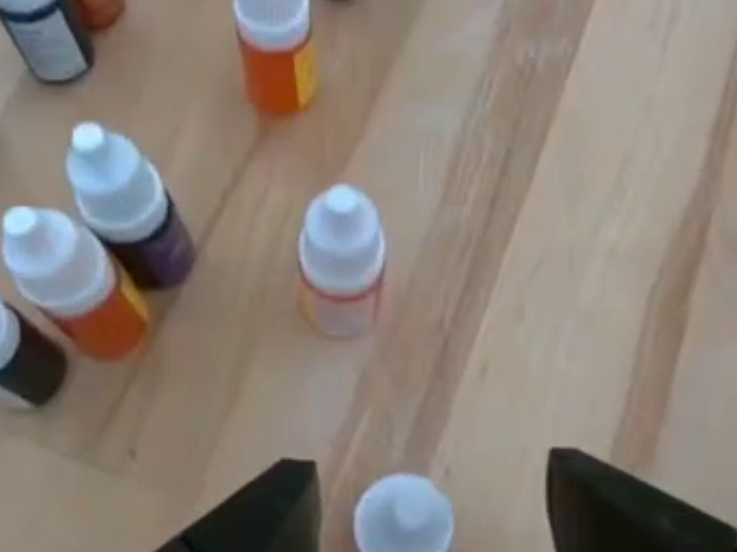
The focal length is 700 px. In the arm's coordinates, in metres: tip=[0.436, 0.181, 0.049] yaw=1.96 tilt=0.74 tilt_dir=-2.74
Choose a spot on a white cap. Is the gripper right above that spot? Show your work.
White cap: at (405, 525)
Going straight down, the gripper lands at: (424, 500)
Error right in the image ≈ -0.004 m
Error up in the image ≈ -0.004 m
Image right, in the arm's axes = (cos(yaw), sin(yaw)) = (cos(1.96), sin(1.96)) = (-0.379, 0.925)
Image up, in the arm's axes = (-sin(yaw), cos(yaw)) = (-0.925, -0.379)
Move = error right × image right + error up × image up = -0.004 × (-0.379, 0.925) + (-0.004) × (-0.925, -0.379) = (0.005, -0.002) m
Target = tip + move = (0.436, 0.181) + (0.005, -0.002) = (0.441, 0.179) m
Length of the move = √(0.005² + (-0.002)²) = 0.005 m
Lined up (within 0.02 m)? 0.005 < 0.02, so yes
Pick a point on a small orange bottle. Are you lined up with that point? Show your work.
Small orange bottle: at (276, 52)
Going straight down, the gripper lands at: (424, 500)
Error right in the image ≈ -0.034 m
Error up in the image ≈ 0.105 m
Image right, in the arm's axes = (cos(yaw), sin(yaw)) = (cos(1.96), sin(1.96)) = (-0.379, 0.925)
Image up, in the arm's axes = (-sin(yaw), cos(yaw)) = (-0.925, -0.379)
Move = error right × image right + error up × image up = -0.034 × (-0.379, 0.925) + 0.105 × (-0.925, -0.379) = (-0.084, -0.071) m
Target = tip + move = (0.436, 0.181) + (-0.084, -0.071) = (0.352, 0.110) m
Length of the move = √((-0.084)² + (-0.071)²) = 0.110 m
Lined up (within 0.02 m)? 0.110 ≥ 0.02, so no
